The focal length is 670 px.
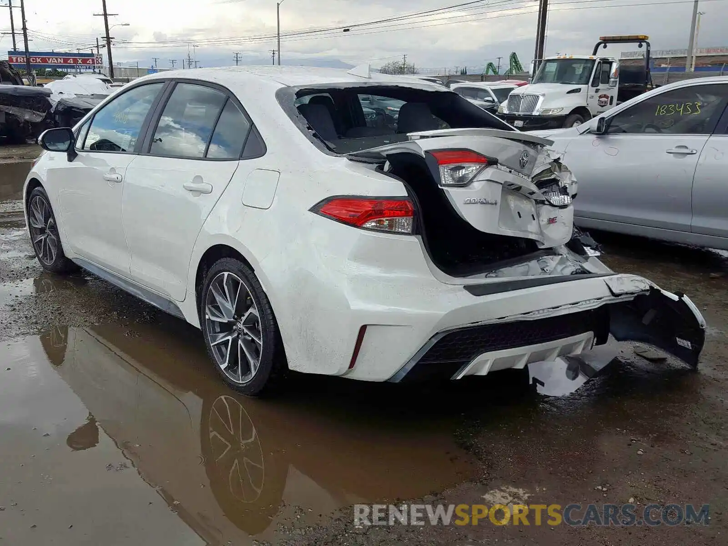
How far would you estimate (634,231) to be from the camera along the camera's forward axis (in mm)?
6344

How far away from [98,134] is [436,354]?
3215 millimetres

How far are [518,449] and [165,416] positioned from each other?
5.73 feet

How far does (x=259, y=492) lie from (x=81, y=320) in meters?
2.62

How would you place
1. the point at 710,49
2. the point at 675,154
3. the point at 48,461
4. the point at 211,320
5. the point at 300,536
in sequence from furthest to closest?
1. the point at 710,49
2. the point at 675,154
3. the point at 211,320
4. the point at 48,461
5. the point at 300,536

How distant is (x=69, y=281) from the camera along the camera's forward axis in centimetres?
564

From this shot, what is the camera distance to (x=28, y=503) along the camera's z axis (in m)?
2.66

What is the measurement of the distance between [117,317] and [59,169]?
1.26 meters

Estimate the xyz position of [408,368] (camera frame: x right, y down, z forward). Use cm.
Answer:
(19, 41, 289)

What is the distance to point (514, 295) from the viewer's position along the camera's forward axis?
9.72ft

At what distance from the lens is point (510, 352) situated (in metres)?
3.00

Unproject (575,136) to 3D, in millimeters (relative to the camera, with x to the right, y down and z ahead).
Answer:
(2176, -1403, 6887)

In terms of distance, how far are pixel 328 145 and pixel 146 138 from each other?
5.10 ft

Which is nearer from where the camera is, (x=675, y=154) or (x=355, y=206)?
(x=355, y=206)

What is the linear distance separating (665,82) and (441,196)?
1323 inches

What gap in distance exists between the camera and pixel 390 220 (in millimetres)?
2895

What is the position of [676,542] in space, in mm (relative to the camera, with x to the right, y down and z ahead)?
(1136, 979, 2434)

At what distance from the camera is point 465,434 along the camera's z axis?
321cm

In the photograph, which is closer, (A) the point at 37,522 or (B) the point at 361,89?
(A) the point at 37,522

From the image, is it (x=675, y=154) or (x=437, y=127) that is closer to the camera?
(x=437, y=127)

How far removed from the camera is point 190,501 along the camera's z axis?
106 inches

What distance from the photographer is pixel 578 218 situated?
6793 millimetres

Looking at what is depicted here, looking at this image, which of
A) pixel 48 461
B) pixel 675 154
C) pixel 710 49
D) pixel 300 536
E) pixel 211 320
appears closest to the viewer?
pixel 300 536
